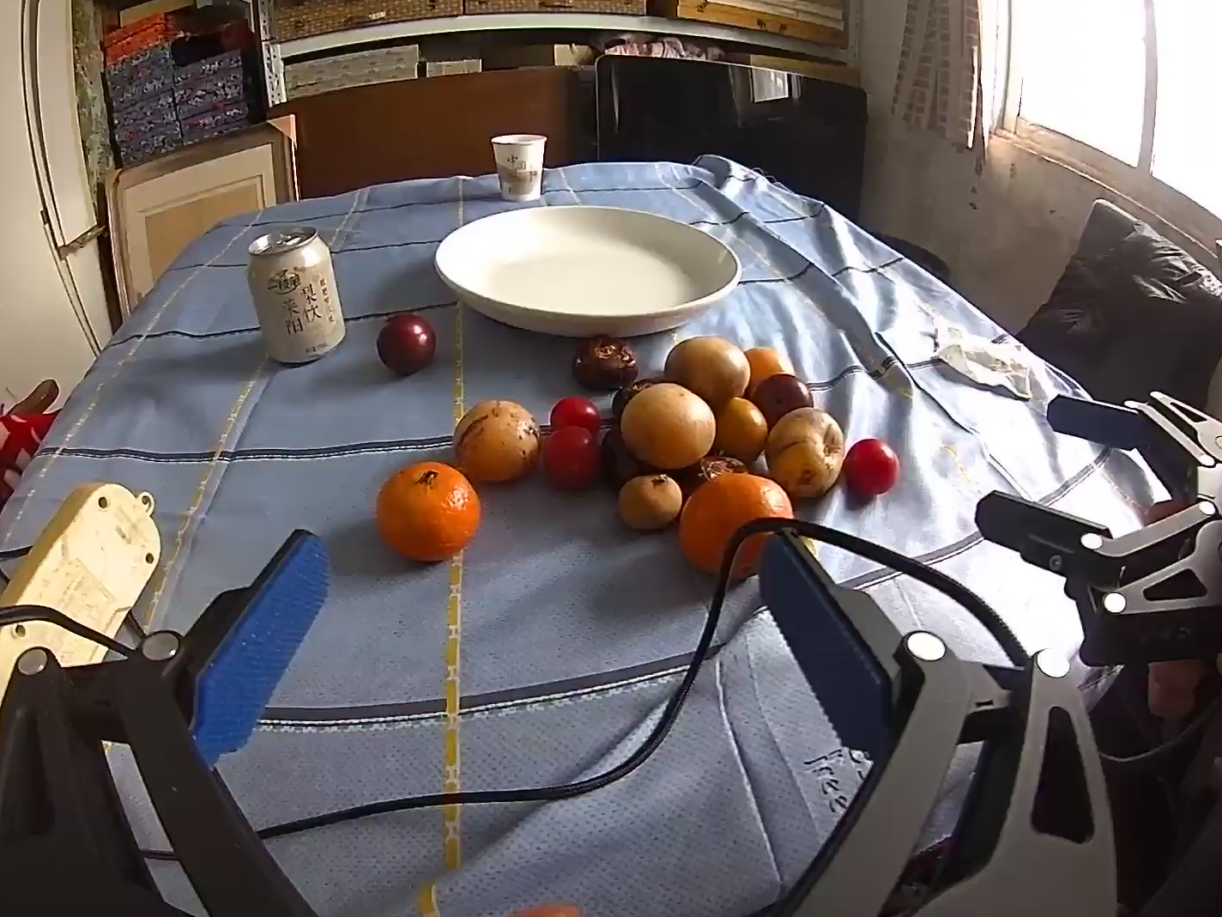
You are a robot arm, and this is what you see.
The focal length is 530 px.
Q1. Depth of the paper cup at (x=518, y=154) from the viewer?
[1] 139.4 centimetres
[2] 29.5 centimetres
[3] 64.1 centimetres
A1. 3

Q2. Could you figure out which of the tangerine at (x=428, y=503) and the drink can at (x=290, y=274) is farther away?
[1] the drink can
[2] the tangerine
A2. 1

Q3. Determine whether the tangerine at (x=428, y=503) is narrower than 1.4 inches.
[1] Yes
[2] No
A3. 2

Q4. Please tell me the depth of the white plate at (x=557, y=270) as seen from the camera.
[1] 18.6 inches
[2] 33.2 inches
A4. 1

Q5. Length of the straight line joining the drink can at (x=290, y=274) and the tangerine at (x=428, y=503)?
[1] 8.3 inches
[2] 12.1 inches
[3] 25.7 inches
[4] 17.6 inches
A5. 1

